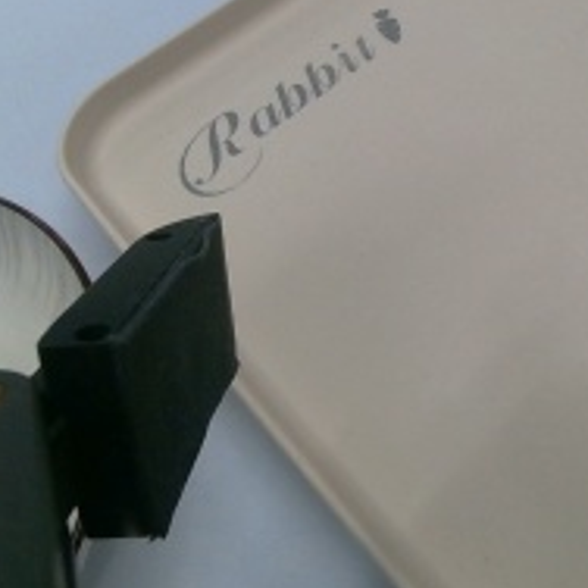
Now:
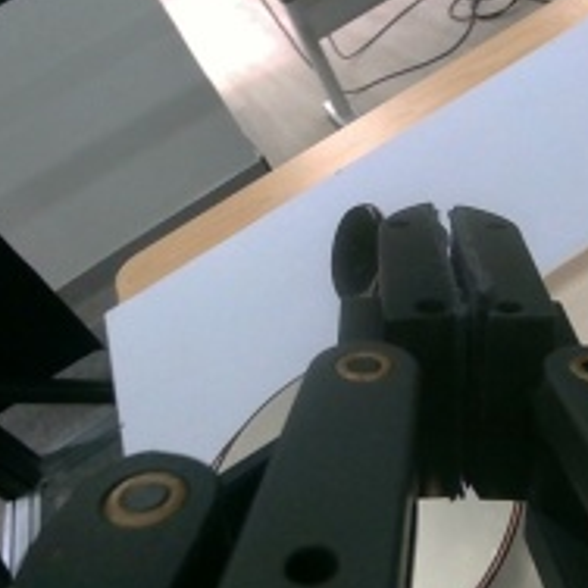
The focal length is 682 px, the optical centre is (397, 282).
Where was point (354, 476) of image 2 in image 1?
on the gripper
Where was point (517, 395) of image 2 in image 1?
on the gripper
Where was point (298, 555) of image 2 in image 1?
on the gripper
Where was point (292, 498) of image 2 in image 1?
on the gripper
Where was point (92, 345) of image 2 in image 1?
out of view
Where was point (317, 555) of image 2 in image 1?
on the gripper
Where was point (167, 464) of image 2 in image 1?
on the gripper
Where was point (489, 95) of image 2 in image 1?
out of view
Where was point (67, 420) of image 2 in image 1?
out of view
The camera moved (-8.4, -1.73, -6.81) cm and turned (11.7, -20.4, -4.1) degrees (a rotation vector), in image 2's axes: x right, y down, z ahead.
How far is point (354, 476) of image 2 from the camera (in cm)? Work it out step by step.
Match in image 1: it moves with the camera, so can't triangulate
Depth by eye ≈ 6.2 cm
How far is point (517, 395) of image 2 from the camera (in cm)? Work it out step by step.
Match in image 1: it moves with the camera, so can't triangulate
Depth by eye ≈ 8.8 cm
